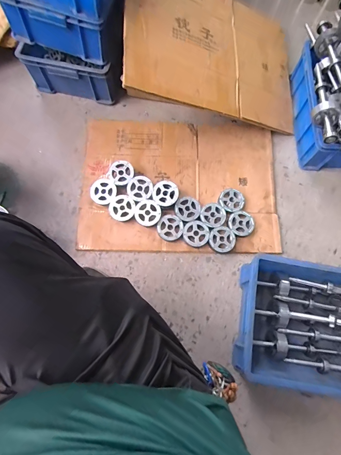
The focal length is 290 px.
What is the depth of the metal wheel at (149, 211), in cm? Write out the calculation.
Edge pixels: (147, 199), (147, 227)
Physical size: about 8.3 cm
Apparent size = 227 - 199 = 28 px
Depth = focal length * physical size / apparent size = 290 * 8.3 / 28 = 86.0 cm
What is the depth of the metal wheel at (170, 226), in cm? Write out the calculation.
Edge pixels: (170, 214), (170, 242)
Physical size: about 8.3 cm
Apparent size = 242 - 214 = 28 px
Depth = focal length * physical size / apparent size = 290 * 8.3 / 28 = 86.0 cm
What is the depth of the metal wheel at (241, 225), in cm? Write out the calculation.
Edge pixels: (227, 223), (254, 223)
Physical size: about 8.3 cm
Apparent size = 254 - 227 = 27 px
Depth = focal length * physical size / apparent size = 290 * 8.3 / 27 = 89.1 cm
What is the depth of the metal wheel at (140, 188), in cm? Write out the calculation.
Edge pixels: (126, 188), (153, 188)
Physical size: about 8.1 cm
Apparent size = 153 - 126 = 27 px
Depth = focal length * physical size / apparent size = 290 * 8.1 / 27 = 87.0 cm
